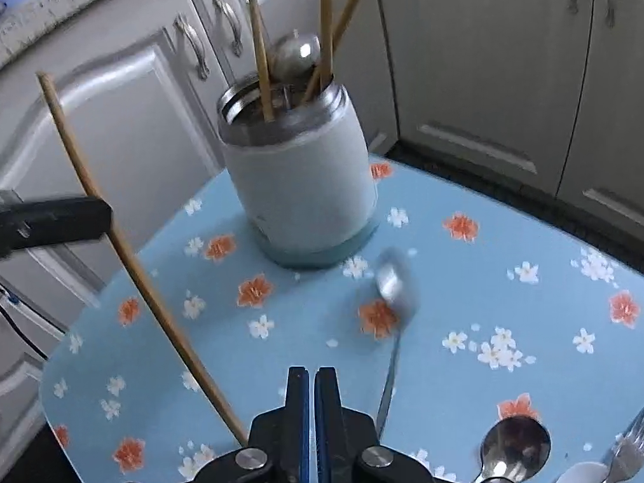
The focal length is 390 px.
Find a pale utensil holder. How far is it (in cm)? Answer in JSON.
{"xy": [304, 183], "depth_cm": 23.9}
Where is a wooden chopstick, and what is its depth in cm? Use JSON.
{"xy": [258, 37], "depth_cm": 23.8}
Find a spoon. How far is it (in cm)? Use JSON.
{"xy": [515, 445], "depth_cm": 18.8}
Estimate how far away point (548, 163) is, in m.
0.747
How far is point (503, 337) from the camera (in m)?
0.238
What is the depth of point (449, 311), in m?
0.259
